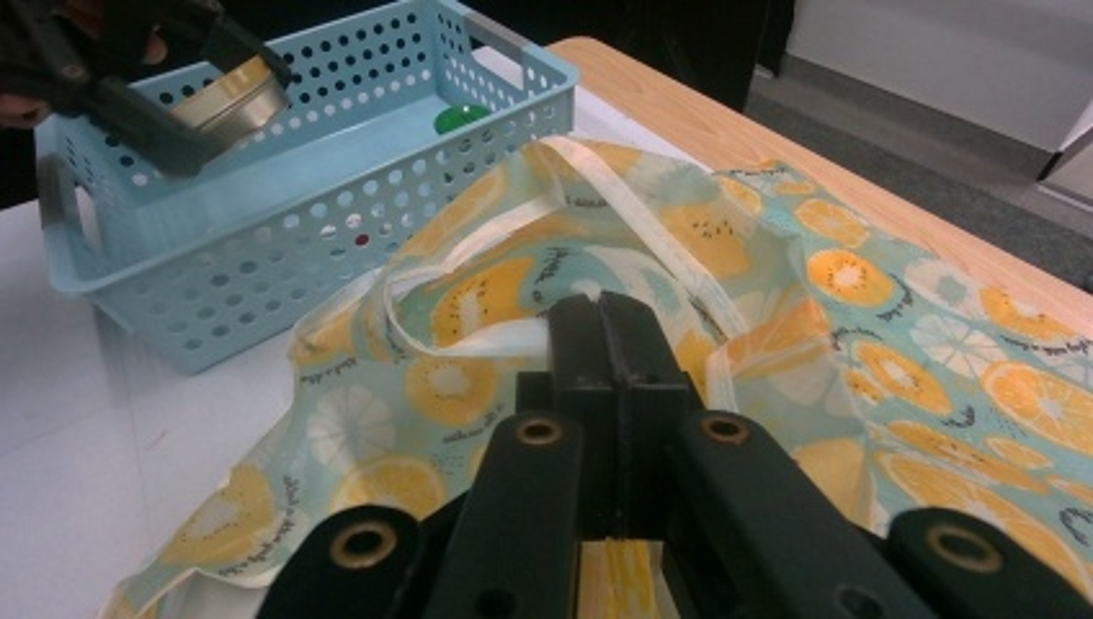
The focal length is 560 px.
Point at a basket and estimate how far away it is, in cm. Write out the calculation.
Position in the image: (210, 254)
Edge pixels: (53, 270), (573, 87)
Size in pixels = sqrt((573 - 53)^2 + (270 - 87)^2) = 551 px
Actual size: about 28.1 cm
Distance from the camera = focal length * actual size / size in pixels = 560 * 28.1 / 551 = 28.6 cm
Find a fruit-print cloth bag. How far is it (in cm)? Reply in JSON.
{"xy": [913, 380], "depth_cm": 27.9}
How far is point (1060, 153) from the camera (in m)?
1.307
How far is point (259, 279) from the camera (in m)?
0.297
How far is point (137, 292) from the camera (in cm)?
26.1
